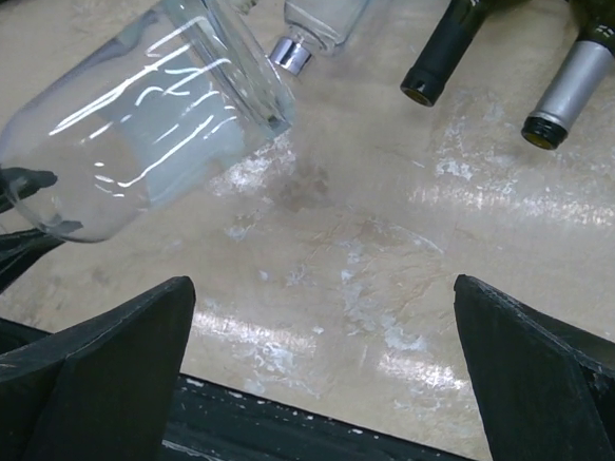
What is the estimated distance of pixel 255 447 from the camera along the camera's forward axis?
16.12 inches

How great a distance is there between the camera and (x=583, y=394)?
7.5 cm

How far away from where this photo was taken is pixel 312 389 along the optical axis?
40.0cm

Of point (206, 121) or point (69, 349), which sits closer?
point (69, 349)

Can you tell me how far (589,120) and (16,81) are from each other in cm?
58.9

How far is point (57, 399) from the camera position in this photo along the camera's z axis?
0.08m

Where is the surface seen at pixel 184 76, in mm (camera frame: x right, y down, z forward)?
(-66, -82, 246)

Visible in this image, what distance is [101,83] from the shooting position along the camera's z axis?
0.861 feet

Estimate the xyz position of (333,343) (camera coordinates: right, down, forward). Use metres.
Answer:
(0.023, 0.098, 0.396)

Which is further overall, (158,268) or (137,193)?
(158,268)

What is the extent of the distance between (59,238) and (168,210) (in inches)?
6.50

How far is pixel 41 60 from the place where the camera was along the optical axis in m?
0.52

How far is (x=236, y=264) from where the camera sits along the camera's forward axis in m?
0.43

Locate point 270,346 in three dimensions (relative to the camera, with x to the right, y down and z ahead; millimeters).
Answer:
(-33, 105, 415)

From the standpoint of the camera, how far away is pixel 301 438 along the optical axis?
39.7 centimetres

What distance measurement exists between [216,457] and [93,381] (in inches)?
14.79

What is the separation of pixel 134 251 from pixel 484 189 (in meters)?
0.34

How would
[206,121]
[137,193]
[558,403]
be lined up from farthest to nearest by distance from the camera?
[137,193], [206,121], [558,403]

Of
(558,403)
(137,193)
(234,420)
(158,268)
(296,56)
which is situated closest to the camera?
(558,403)

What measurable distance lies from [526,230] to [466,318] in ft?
0.83

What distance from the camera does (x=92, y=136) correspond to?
26.9cm

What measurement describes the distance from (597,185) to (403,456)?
263 mm

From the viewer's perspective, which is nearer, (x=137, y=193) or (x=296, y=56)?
(x=137, y=193)
